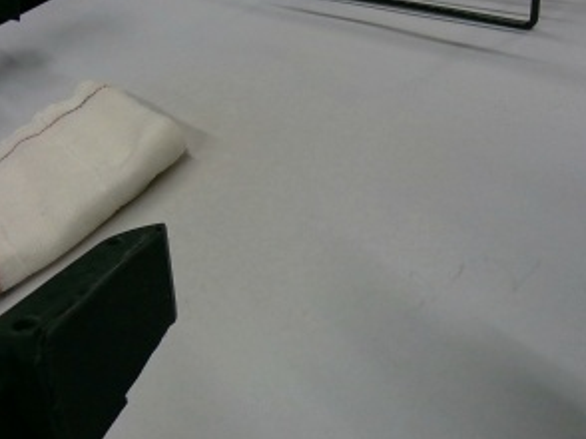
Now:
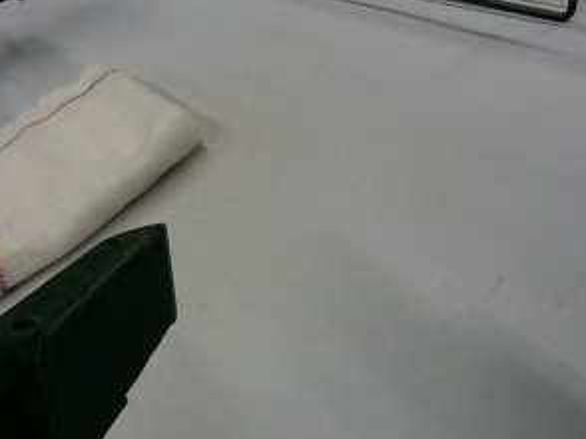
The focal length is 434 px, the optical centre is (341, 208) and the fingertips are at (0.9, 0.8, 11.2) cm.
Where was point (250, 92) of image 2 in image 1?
[234, 103]
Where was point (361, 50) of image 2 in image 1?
[339, 61]
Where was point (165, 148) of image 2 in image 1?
[153, 157]
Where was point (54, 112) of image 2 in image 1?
[49, 126]
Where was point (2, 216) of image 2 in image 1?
out of view
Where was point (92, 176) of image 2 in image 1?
[83, 184]
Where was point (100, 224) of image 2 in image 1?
[92, 229]
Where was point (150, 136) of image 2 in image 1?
[138, 146]
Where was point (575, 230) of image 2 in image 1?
[540, 223]
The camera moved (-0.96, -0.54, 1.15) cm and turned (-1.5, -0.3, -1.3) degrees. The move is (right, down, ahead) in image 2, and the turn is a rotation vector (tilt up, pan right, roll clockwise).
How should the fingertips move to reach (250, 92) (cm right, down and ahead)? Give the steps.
Match in image 1: (234, 103)
Lens distortion: small
Without the rotation = (234, 103) rotated by (1.5, 0.3, 1.3) degrees = (238, 89)
Parallax in x = 238 − 250 = -12 px
Pixels from centre = 238 − 341 = -103 px
Depth = (focal length × move right − pixels from centre × move ahead) / parallax = (434 × (-0.96) − (-103) × 1.15) / (-12) = (-416.64 − (-118.45)) / (-12) = -298.19 / (-12) = 24.8 cm
Right of the camera = (x − centre x) × depth / focal length = (250 − 341) × 24.8 / 434 = -5.2 cm
Down from the camera = (y − centre y) × depth / focal length = (92 − 208) × 24.8 / 434 = -6.6 cm
From the fingertips = (right, down, depth) − fingertips = (-5.2, -6.6, 24.8) − (0.9, 0.8, 11.2) = (-6.1, -7.4, 13.6) cm
Between the fingers? no
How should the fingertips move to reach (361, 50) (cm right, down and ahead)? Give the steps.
Match in image 1: (339, 61)
Lens distortion: small
Without the rotation = (339, 61) rotated by (1.5, 0.3, 1.3) degrees = (345, 48)
Parallax in x = 345 − 361 = -16 px
Pixels from centre = 345 − 341 = 4 px
Depth = (focal length × move right − pixels from centre × move ahead) / parallax = (434 × (-0.96) − 4 × 1.15) / (-16) = (-416.64 − 4.6) / (-16) = -421.24 / (-16) = 26.3 cm
Right of the camera = (x − centre x) × depth / focal length = (361 − 341) × 26.3 / 434 = 1.2 cm
Down from the camera = (y − centre y) × depth / focal length = (50 − 208) × 26.3 / 434 = -9.6 cm
From the fingertips = (right, down, depth) − fingertips = (1.2, -9.6, 26.3) − (0.9, 0.8, 11.2) = (0.3, -10.4, 15.1) cm
Between the fingers? no
